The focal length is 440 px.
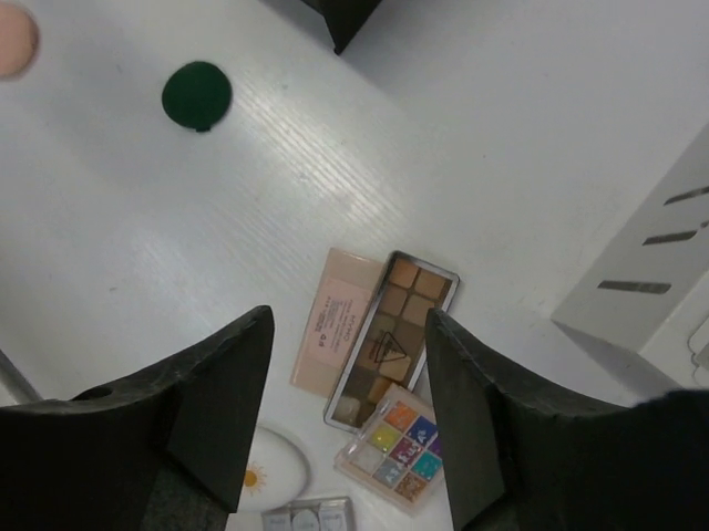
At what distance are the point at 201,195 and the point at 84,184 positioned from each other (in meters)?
0.103

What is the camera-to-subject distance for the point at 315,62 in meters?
0.325

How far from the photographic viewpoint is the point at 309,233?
32.3 centimetres

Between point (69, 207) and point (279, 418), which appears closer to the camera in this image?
point (279, 418)

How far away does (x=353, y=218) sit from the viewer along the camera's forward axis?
1.044 feet

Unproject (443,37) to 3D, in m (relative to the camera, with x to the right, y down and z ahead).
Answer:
(0.057, -0.163, 0.312)

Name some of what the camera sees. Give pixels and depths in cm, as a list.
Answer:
- oval compact (271, 470): 30.4 cm
- colourful palette (399, 443): 29.5 cm
- brown palette (393, 337): 29.8 cm

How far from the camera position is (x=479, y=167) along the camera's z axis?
307 mm

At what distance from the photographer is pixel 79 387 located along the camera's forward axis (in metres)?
0.348

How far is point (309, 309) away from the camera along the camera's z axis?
0.322m

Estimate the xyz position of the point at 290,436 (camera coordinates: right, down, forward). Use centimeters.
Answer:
(-5.5, 13.0, 32.3)

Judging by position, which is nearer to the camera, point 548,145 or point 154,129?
point 548,145

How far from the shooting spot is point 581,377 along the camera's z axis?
29.5cm

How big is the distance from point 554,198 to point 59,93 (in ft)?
1.307

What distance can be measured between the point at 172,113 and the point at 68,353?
0.695 feet

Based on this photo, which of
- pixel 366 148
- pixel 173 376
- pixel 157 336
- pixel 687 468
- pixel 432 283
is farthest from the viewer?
pixel 157 336

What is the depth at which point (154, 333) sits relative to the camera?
33.9cm

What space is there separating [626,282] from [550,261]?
0.073 metres
